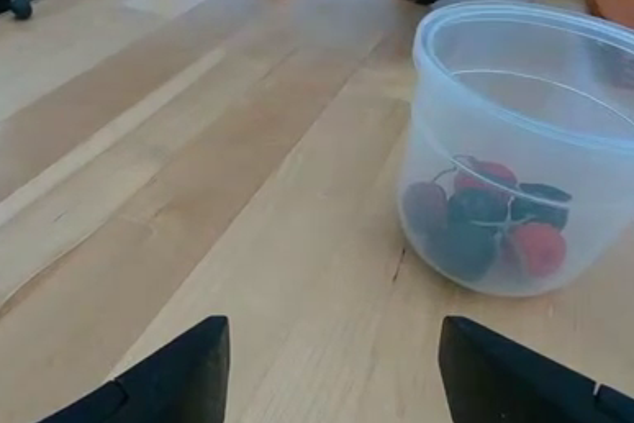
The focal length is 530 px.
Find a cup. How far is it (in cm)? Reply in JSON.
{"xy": [566, 146], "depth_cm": 16.4}
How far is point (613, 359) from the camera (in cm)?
21.4
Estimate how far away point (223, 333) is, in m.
0.097
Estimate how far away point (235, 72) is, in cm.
35.6
